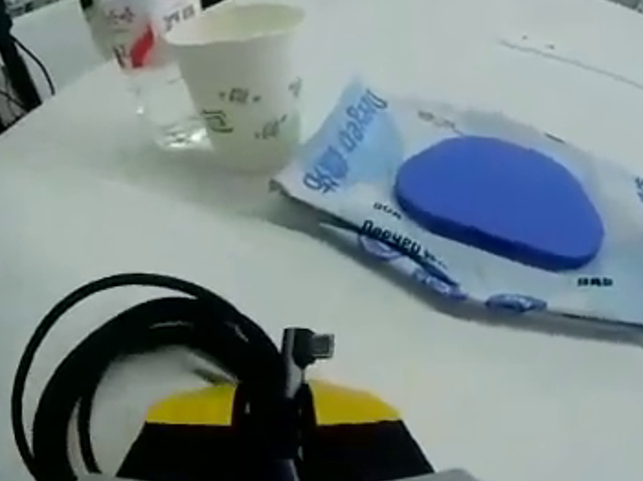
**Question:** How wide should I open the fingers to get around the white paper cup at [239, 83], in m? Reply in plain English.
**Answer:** It's about 0.059 m across.

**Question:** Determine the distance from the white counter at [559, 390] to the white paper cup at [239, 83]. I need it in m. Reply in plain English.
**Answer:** Looks like 0.194 m.

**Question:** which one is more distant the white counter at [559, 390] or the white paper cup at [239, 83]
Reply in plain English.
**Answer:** The white paper cup is deeper.

